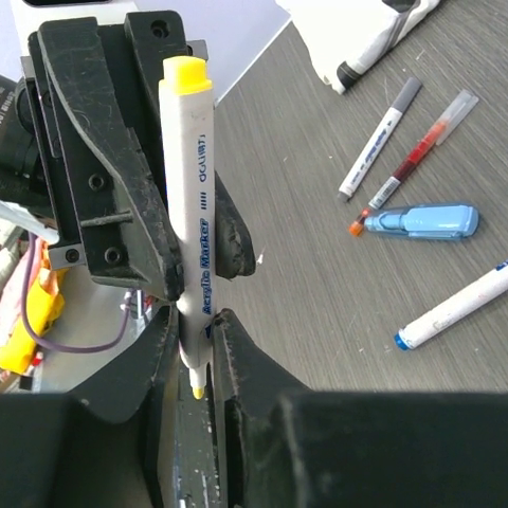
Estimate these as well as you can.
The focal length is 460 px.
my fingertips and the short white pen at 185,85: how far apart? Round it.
7 centimetres.
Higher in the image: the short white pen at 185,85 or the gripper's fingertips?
The short white pen at 185,85.
